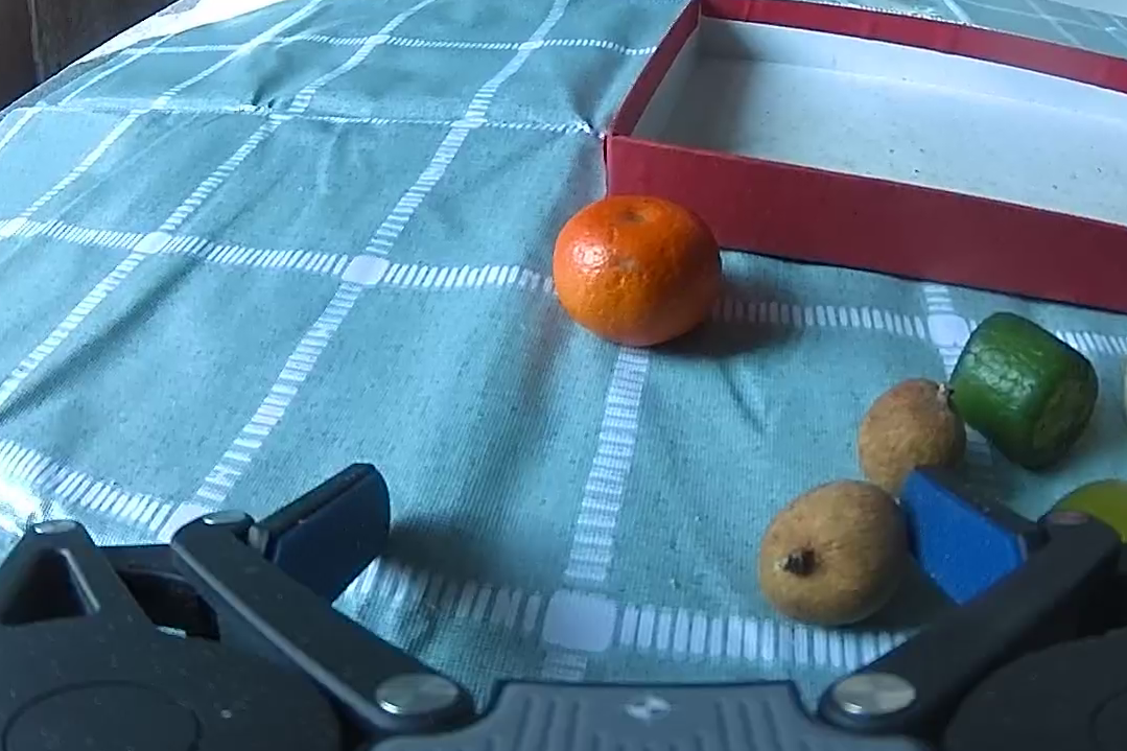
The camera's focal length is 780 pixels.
Q: If the photo were flipped upside down, which of the round orange mandarin at x=636, y=285 or the brown rough-skinned round fruit at x=832, y=552 would end up nearer the bottom edge?
A: the round orange mandarin
Q: If y coordinates were measured upward from the bottom edge of the photo, which of the round orange mandarin at x=636, y=285 or the brown rough-skinned round fruit at x=832, y=552 would have the larger y?
A: the round orange mandarin
Q: Which way should the brown rough-skinned round fruit at x=832, y=552 slide to reach the nearer side edge of the photo, left or right?
A: right
Q: In a re-render with exponential distance fog, which would show stronger contrast, the round orange mandarin at x=636, y=285 or the brown rough-skinned round fruit at x=832, y=552?
A: the brown rough-skinned round fruit
Q: If sunlight bounced off a mirror at the round orange mandarin at x=636, y=285 and landed on the brown rough-skinned round fruit at x=832, y=552, which way in the frame would the reflected light travel, left or right?
A: right
Q: Would it be accurate to say the round orange mandarin at x=636, y=285 is farther from the camera than the brown rough-skinned round fruit at x=832, y=552?
A: yes
